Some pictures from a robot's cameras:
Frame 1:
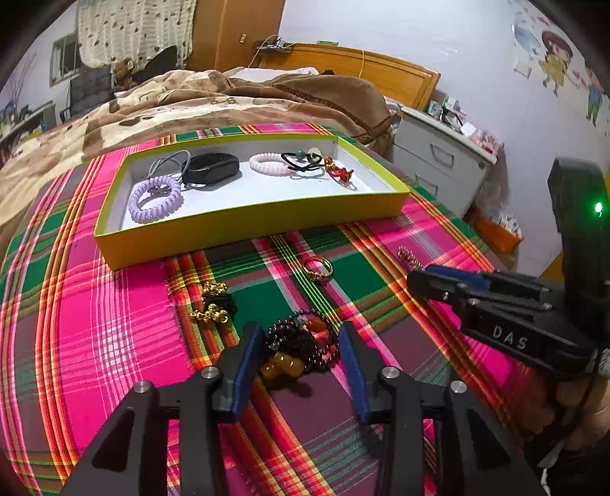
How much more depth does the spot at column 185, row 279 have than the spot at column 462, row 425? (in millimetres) Approx. 96 millimeters.
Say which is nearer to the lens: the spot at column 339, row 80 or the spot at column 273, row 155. The spot at column 273, row 155.
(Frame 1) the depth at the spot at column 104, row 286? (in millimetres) Approx. 122 millimeters.
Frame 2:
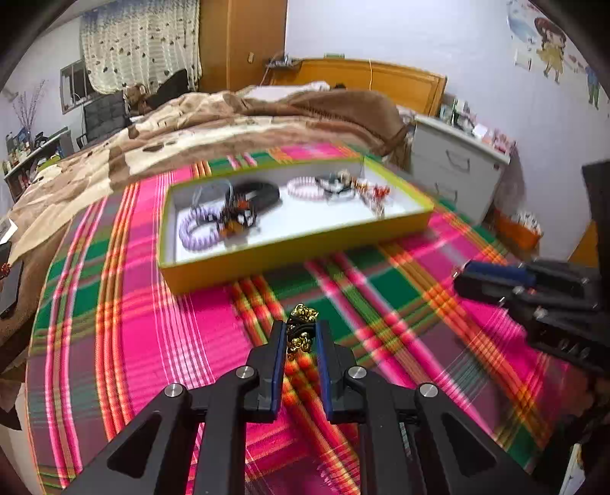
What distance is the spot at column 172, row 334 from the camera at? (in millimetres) Approx. 146 millimeters.
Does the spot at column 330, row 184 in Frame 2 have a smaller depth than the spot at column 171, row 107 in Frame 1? Yes.
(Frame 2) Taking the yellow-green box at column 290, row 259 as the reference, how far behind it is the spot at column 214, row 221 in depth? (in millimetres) Approx. 36 millimeters.
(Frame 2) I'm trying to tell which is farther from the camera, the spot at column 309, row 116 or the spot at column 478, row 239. The spot at column 309, row 116.
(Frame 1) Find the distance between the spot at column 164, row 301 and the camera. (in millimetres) Approx. 128 millimeters.
